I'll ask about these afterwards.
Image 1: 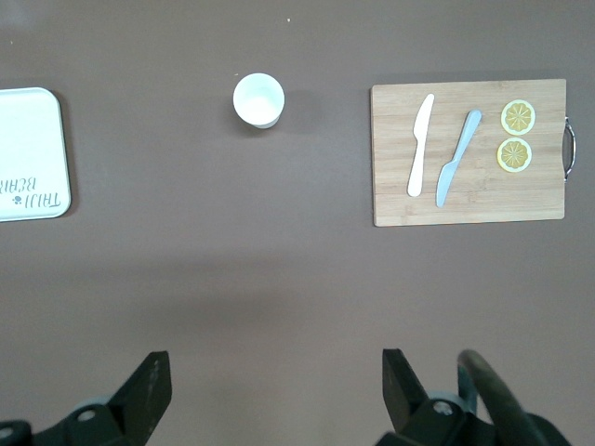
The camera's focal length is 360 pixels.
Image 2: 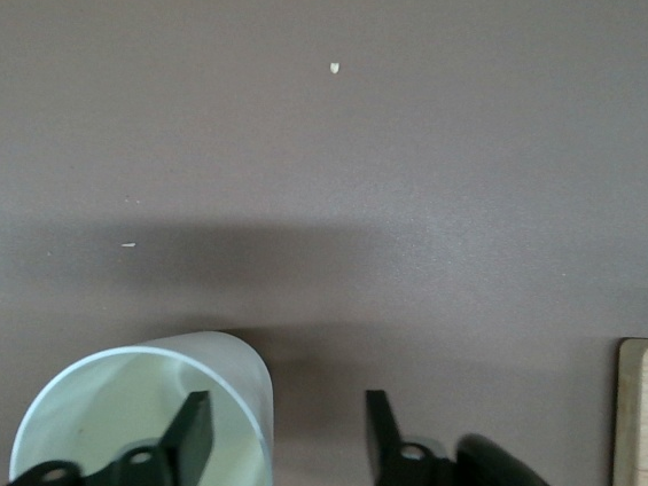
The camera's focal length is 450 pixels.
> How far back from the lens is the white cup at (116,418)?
17.1 cm.
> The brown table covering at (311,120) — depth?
20.8 cm.
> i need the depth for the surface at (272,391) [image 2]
20.5 cm.
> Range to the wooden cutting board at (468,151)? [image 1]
60.9 cm.
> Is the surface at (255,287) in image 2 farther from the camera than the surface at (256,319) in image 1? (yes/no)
No.
